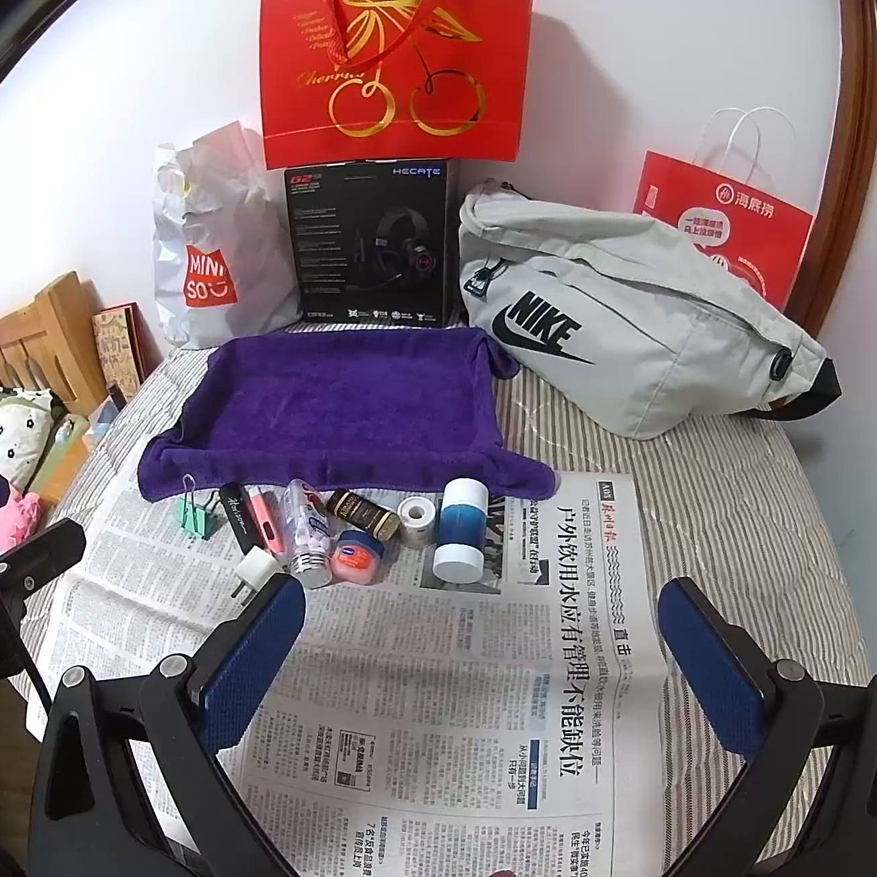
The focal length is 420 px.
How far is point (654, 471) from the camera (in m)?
0.387
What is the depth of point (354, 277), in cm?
49.3
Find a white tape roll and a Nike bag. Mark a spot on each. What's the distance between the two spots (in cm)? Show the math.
White tape roll: at (415, 510), depth ≈ 31.3 cm
Nike bag: at (610, 305), depth ≈ 35.9 cm
Offset in the image plane ≈ 25.1 cm
Depth offset = 35.9 − 31.3 = 4.6 cm
Total distance = √(offset in the image plane² + depth offset²) = √(25.1² + 4.6²) = 25.5 cm
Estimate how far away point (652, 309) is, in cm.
33.5
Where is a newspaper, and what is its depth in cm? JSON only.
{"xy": [434, 729], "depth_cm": 21.9}
